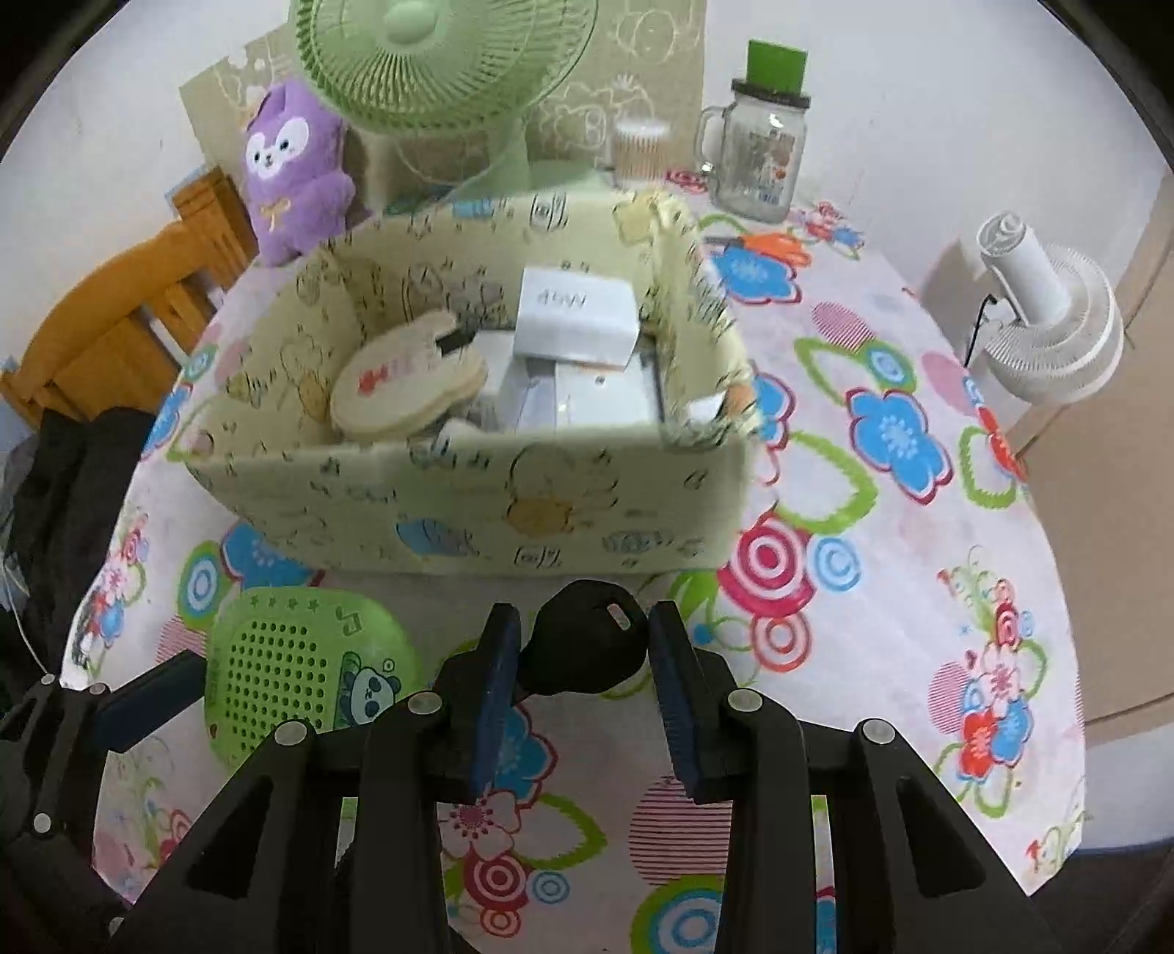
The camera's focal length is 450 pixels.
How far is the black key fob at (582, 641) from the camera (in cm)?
12.6
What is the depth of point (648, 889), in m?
0.13
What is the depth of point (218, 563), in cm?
20.6
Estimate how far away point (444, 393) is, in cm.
18.3
